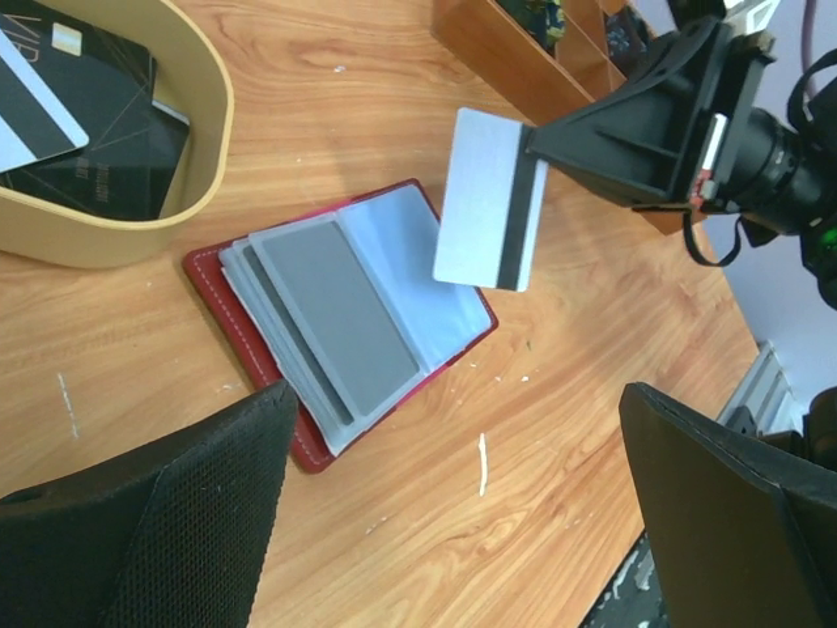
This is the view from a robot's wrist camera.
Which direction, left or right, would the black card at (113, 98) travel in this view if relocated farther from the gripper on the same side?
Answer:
left
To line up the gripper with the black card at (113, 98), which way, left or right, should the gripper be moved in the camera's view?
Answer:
left
